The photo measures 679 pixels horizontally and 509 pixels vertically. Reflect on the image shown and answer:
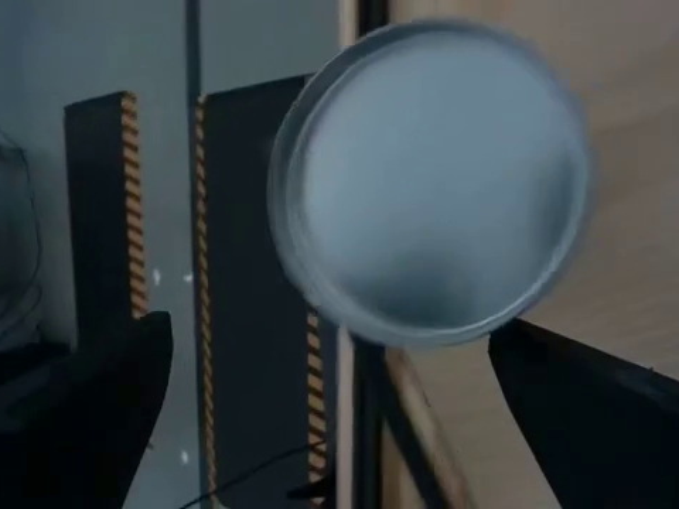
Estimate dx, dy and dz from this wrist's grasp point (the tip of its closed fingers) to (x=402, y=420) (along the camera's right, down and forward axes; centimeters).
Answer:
(2.2, 4.2, 6.4)

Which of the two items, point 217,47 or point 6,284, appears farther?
point 6,284

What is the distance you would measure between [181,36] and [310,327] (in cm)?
111.4

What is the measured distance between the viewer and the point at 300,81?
134.8 cm

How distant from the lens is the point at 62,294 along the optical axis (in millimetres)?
2022

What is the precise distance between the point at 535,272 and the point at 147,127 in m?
1.834

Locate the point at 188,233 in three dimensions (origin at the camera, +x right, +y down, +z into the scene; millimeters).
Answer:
(-546, -74, 1618)

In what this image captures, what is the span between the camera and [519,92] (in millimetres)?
86

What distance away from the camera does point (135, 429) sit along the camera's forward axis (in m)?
0.081

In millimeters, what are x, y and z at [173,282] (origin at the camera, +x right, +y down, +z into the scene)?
(-627, 104, 1676)

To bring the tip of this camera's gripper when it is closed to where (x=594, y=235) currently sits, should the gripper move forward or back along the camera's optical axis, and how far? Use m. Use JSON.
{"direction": "forward", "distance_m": 0.057}

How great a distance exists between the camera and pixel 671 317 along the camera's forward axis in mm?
159

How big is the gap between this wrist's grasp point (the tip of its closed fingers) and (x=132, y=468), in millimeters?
52

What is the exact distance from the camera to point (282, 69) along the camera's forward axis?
1385mm

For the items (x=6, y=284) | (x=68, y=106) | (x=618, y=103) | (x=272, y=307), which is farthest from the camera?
(x=6, y=284)

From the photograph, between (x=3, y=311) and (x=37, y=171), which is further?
(x=3, y=311)

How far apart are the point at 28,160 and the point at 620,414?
2.586 meters

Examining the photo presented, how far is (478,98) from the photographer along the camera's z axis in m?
0.087

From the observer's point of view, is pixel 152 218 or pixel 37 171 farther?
pixel 37 171

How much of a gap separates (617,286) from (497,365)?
0.082m

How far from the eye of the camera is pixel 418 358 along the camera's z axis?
0.201 m

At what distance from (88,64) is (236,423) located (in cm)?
157.1

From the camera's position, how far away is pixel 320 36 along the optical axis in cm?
131.8

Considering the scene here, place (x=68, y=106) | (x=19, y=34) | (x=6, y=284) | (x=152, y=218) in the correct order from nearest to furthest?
(x=152, y=218)
(x=68, y=106)
(x=19, y=34)
(x=6, y=284)

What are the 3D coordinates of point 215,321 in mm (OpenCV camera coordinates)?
(-436, 236, 1575)

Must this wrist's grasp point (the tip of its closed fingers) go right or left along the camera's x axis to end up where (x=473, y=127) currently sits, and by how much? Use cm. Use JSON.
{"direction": "right", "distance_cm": 2.4}

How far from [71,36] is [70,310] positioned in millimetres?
1210
